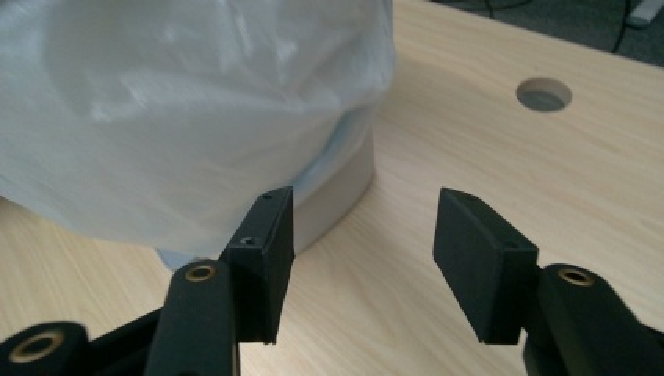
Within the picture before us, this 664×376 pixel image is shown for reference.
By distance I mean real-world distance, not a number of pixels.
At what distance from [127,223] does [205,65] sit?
0.317 ft

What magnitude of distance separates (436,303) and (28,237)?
42.2 cm

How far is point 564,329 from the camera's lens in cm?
5.6

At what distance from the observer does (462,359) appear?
0.750ft

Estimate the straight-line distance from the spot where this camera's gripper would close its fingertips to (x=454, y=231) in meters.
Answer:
0.032

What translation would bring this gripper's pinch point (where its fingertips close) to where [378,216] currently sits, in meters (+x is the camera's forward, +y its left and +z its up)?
(0.185, -0.032, -0.019)

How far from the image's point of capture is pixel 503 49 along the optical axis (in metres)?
0.374

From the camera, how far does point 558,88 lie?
1.115 ft

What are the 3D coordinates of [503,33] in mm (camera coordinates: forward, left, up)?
(388, -197, 177)

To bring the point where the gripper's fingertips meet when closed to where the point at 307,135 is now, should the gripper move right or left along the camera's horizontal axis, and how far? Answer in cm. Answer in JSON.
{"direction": "left", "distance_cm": 2.1}

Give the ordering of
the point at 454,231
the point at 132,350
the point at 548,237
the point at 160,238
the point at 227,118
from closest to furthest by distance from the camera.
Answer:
1. the point at 132,350
2. the point at 454,231
3. the point at 227,118
4. the point at 160,238
5. the point at 548,237

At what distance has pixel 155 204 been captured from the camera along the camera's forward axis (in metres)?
0.162

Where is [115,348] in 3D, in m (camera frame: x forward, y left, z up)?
(0.061, 0.039, -0.029)

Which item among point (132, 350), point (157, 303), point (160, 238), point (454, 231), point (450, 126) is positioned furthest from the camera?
point (450, 126)

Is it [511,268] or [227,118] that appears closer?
[511,268]

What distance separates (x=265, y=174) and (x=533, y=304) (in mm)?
133

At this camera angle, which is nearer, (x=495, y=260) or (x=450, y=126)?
(x=495, y=260)

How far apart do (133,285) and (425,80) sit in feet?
1.172

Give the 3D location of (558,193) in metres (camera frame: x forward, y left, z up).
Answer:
(0.276, -0.185, -0.005)

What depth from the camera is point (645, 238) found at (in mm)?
245

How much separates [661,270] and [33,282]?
20.91 inches

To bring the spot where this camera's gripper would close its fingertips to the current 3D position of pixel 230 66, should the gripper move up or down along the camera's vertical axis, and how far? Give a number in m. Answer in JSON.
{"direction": "up", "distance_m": 0.053}

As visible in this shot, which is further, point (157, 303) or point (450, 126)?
point (450, 126)

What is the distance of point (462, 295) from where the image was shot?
8.7 cm

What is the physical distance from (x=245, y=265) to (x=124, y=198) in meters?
0.114

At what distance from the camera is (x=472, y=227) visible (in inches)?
3.24

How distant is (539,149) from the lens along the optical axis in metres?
0.301
